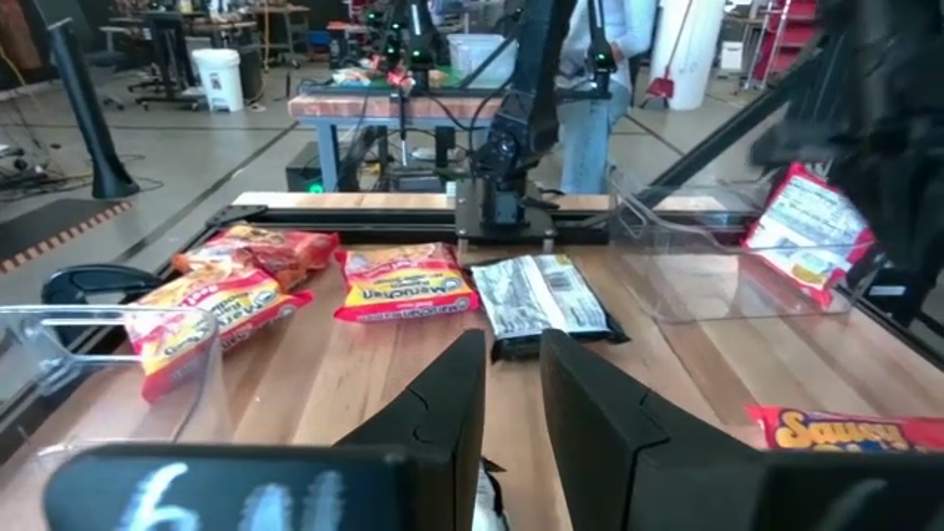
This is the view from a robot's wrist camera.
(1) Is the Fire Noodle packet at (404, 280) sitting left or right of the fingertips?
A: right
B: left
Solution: B
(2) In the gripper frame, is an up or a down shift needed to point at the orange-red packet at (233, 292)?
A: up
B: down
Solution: B
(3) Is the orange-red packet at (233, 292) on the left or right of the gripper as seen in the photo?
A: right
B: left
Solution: B
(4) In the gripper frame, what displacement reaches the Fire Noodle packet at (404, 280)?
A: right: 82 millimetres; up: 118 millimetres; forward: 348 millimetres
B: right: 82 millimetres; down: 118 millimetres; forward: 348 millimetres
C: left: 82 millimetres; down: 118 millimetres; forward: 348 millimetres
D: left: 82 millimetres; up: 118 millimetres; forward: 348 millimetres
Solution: C
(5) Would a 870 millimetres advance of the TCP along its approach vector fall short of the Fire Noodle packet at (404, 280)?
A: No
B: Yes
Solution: A
